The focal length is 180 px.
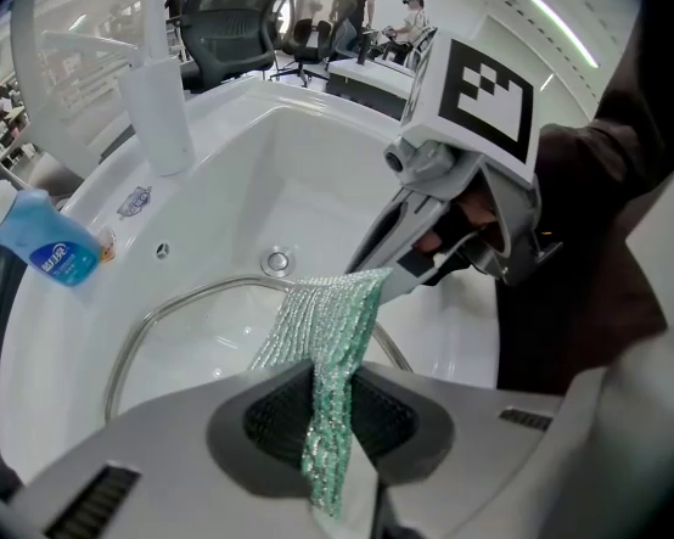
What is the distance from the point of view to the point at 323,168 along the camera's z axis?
0.310 meters

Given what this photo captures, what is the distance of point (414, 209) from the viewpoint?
103 millimetres

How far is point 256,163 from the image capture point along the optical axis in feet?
0.831

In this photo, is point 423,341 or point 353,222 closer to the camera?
point 423,341

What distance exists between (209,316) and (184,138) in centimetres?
22.4

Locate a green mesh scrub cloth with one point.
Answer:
(331, 338)

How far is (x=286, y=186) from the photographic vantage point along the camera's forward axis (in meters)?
0.337

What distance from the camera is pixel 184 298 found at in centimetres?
14.3

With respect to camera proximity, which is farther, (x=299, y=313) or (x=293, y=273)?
(x=293, y=273)

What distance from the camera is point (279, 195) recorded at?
1.097 ft

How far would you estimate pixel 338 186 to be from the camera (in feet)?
1.088

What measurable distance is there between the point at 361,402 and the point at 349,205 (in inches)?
13.17

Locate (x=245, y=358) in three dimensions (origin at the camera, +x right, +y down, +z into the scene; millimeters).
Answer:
(-121, 118, 212)

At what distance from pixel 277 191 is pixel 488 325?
0.388 metres

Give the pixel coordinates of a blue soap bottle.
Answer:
(50, 247)

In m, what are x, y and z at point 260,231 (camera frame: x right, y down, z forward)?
(-0.136, -0.069, 0.310)

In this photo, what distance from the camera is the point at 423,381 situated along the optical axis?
72 mm

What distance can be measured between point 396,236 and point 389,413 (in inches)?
3.62

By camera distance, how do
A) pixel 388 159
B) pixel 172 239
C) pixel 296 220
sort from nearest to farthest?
pixel 388 159, pixel 172 239, pixel 296 220
